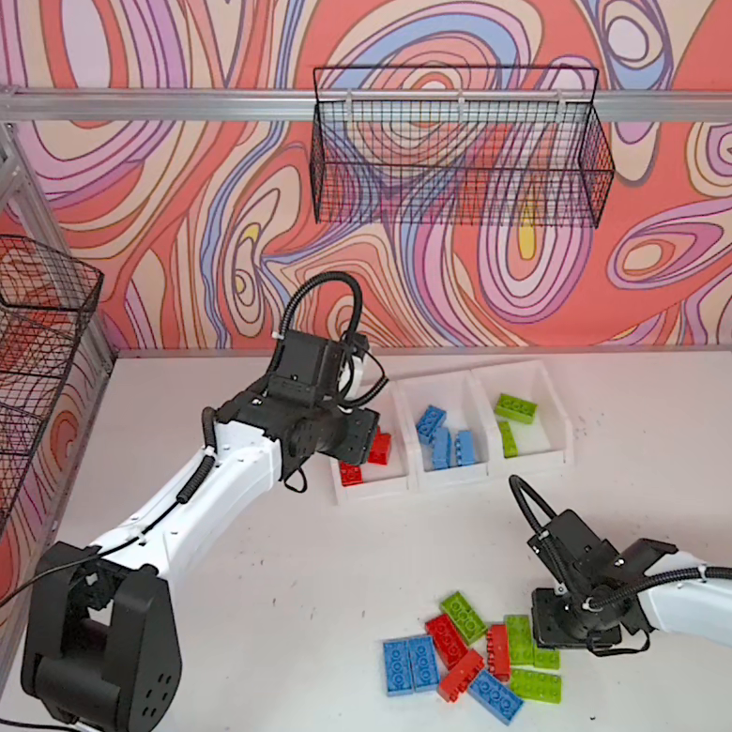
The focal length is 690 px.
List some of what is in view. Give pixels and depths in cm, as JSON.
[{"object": "blue lego brick", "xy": [430, 419], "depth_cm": 110.6}, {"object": "red lego brick", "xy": [382, 443], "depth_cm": 109.4}, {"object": "green lego brick", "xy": [510, 407], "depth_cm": 113.0}, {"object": "green lego brick tilted", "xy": [470, 627], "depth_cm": 89.4}, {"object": "red lego brick upright", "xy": [497, 648], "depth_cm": 86.5}, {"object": "blue lego brick", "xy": [495, 695], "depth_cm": 83.8}]
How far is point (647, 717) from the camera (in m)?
0.834
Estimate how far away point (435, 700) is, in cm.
84.9
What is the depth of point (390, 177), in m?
1.046
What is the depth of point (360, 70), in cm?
92.0
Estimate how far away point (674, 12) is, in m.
0.869
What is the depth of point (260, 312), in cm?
121.5
